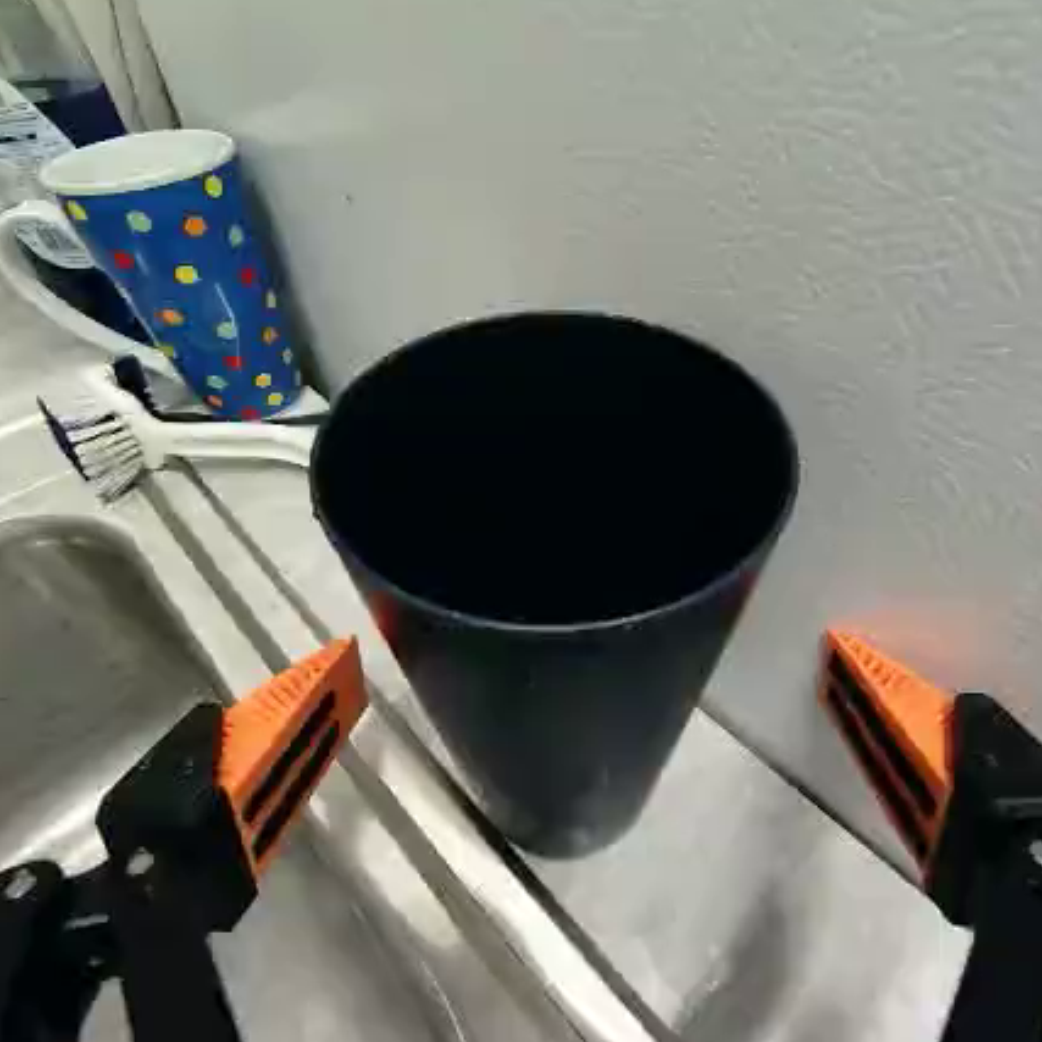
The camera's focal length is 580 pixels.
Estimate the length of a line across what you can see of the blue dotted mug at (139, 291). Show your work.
True span ≈ 12.2 cm
Edges: (52, 319), (262, 254)
Apparent span = √((262 - 52)² + (319 - 254)²) = 220 px
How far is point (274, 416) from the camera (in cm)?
37.3
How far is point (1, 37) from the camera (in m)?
0.273
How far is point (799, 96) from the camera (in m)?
0.109
